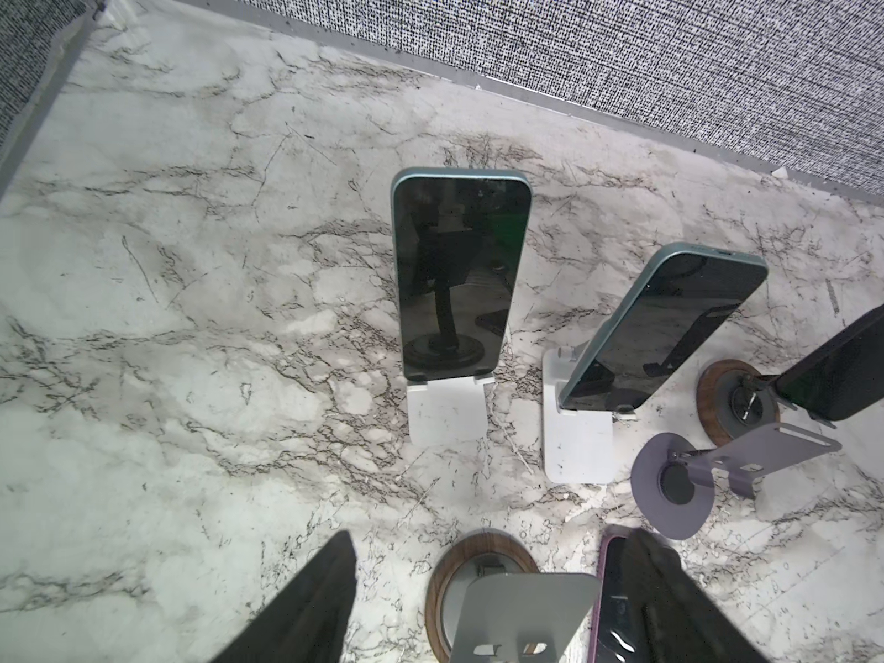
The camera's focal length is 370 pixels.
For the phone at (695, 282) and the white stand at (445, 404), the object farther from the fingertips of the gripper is the white stand.
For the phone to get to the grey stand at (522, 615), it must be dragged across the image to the left.
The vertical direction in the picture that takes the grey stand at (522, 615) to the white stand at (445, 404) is up.
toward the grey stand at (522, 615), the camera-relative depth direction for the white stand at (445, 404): closer
